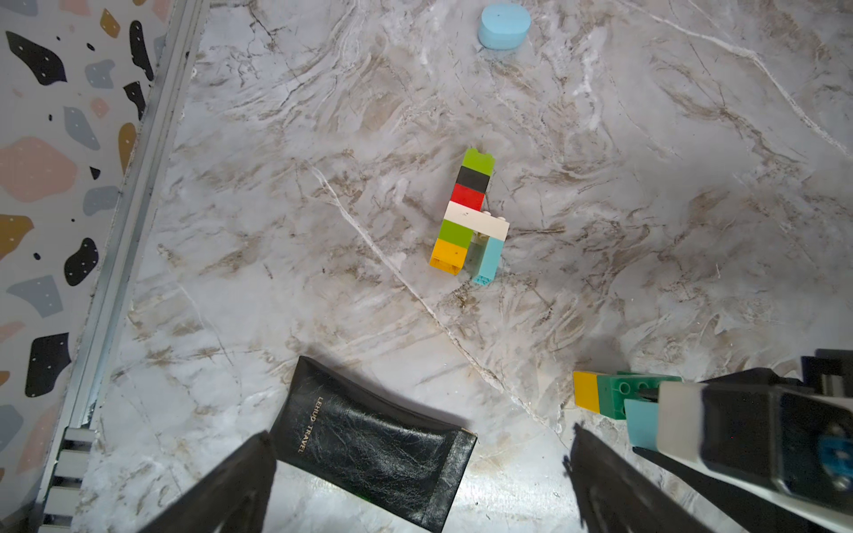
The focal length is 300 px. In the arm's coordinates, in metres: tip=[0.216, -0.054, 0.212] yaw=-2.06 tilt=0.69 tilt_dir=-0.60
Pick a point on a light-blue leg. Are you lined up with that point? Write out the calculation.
Light-blue leg: at (488, 256)
Where the gripper would land if it went straight down: (402, 378)
Error right in the image ≈ 0.081 m
Error up in the image ≈ 0.110 m
Image right, in the arm's axes = (cos(yaw), sin(yaw)) = (cos(-2.06), sin(-2.06)) = (-0.470, -0.883)
Image up, in the arm's axes = (-sin(yaw), cos(yaw)) = (0.883, -0.470)
Move = error right · image right + error up · image up = 0.081 · (-0.470, -0.883) + 0.110 · (0.883, -0.470) = (0.059, -0.123) m
Target = tip + move = (0.216, -0.054) + (0.059, -0.123) = (0.275, -0.177) m
Length of the move = √(0.059² + (-0.123)²) = 0.136 m
Lined up (within 0.02 m)? 0.136 ≥ 0.02, so no
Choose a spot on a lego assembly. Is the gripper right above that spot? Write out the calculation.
Lego assembly: at (467, 213)
Where the gripper would land if it went straight down: (402, 378)
Error right in the image ≈ 0.061 m
Error up in the image ≈ 0.151 m
Image right, in the arm's axes = (cos(yaw), sin(yaw)) = (cos(-2.06), sin(-2.06)) = (-0.470, -0.883)
Image up, in the arm's axes = (-sin(yaw), cos(yaw)) = (0.883, -0.470)
Move = error right · image right + error up · image up = 0.061 · (-0.470, -0.883) + 0.151 · (0.883, -0.470) = (0.105, -0.125) m
Target = tip + move = (0.216, -0.054) + (0.105, -0.125) = (0.321, -0.179) m
Length of the move = √(0.105² + (-0.125)²) = 0.163 m
Lined up (within 0.02 m)? 0.163 ≥ 0.02, so no
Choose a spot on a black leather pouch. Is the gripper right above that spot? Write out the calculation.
Black leather pouch: at (369, 447)
Where the gripper would land if it went straight down: (402, 378)
Error right in the image ≈ -0.030 m
Error up in the image ≈ -0.054 m
Image right, in the arm's axes = (cos(yaw), sin(yaw)) = (cos(-2.06), sin(-2.06)) = (-0.470, -0.883)
Image up, in the arm's axes = (-sin(yaw), cos(yaw)) = (0.883, -0.470)
Move = error right · image right + error up · image up = -0.030 · (-0.470, -0.883) + (-0.054) · (0.883, -0.470) = (-0.034, 0.052) m
Target = tip + move = (0.216, -0.054) + (-0.034, 0.052) = (0.182, -0.002) m
Length of the move = √((-0.034)² + 0.052²) = 0.062 m
Lined up (within 0.02 m)? 0.062 ≥ 0.02, so no
